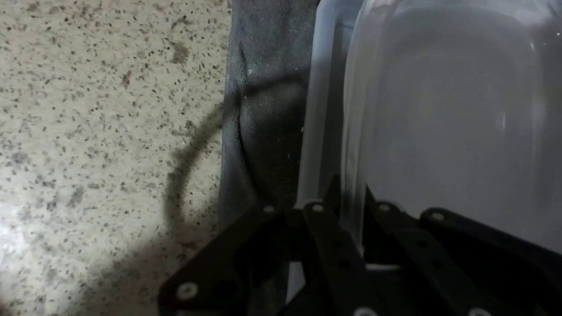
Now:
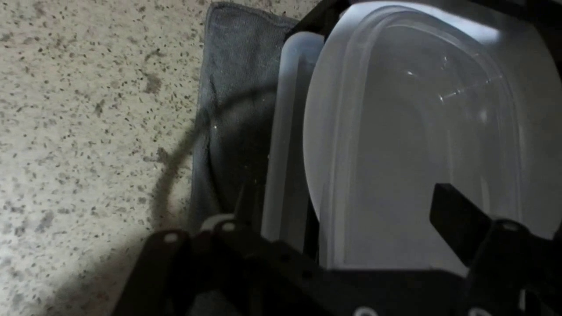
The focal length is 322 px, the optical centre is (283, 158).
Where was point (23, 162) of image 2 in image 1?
[52, 135]
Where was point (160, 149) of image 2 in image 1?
[188, 122]
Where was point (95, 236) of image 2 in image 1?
[125, 212]
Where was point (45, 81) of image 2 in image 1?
[72, 52]
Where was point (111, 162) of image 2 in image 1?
[139, 135]
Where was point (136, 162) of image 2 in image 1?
[165, 136]
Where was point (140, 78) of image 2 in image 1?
[166, 48]
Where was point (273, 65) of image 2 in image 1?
[306, 30]
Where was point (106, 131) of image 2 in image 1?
[133, 103]
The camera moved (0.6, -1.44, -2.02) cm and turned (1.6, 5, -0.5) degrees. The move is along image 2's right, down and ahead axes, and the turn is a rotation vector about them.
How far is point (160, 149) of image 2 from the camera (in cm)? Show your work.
In image 1: (188, 122)
Lens distortion: small
Corrected for the turn = (188, 122) rotated by (-1.6, -5, 0.5) degrees = (157, 129)
Disparity in y = 129 - 149 = -20 px
Pixels from centre = 129 - 158 = -29 px
Depth = (focal length * move down - pixels from centre * move ahead) / disparity = (322 * (-1.44) - (-29) * (-2.02)) / (-20) = (-463.68 - 58.58) / (-20) = -522.26 / (-20) = 26.1 cm
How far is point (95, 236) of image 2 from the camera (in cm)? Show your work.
In image 1: (125, 212)
Lens distortion: small
Corrected for the turn = (125, 212) rotated by (-1.6, -5, 0.5) degrees = (87, 223)
Disparity in y = 223 - 236 = -13 px
Pixels from centre = 223 - 158 = 65 px
Depth = (focal length * move down - pixels from centre * move ahead) / disparity = (322 * (-1.44) - 65 * (-2.02)) / (-13) = (-463.68 - (-131.3)) / (-13) = -332.38 / (-13) = 25.6 cm
